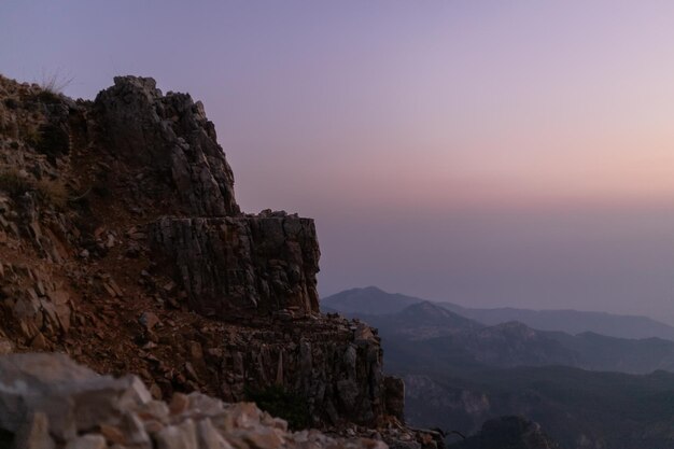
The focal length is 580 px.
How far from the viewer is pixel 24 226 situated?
45.9 ft

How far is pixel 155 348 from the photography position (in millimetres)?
13773

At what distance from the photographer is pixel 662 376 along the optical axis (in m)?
69.8

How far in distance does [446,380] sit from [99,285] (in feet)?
184

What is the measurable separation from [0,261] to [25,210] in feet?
7.24

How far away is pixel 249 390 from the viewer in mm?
14125

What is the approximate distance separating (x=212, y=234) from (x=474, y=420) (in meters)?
47.1

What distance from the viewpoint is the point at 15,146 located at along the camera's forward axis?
1628 centimetres

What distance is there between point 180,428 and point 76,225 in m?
11.6

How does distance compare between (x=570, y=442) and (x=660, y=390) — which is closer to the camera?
(x=570, y=442)

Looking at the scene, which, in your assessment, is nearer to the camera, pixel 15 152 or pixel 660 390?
pixel 15 152

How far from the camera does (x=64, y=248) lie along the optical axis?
49.5 ft

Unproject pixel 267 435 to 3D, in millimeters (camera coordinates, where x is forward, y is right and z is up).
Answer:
(6973, -829, -2518)

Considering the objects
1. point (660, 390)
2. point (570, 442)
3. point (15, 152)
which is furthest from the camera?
point (660, 390)

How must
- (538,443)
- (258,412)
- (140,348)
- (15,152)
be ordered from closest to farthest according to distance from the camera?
(258,412), (140,348), (15,152), (538,443)

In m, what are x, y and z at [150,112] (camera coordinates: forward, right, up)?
(18.86, -6.03, 3.61)

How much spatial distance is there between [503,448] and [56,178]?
30.2 metres

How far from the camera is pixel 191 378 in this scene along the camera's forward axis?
13.7 m

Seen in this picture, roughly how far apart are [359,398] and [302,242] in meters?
4.86

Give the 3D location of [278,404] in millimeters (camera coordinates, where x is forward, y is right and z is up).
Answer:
(13875, -1393, -4270)

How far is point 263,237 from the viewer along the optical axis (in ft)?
55.4

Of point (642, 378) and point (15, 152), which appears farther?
point (642, 378)

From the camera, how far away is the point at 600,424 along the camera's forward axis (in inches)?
2068
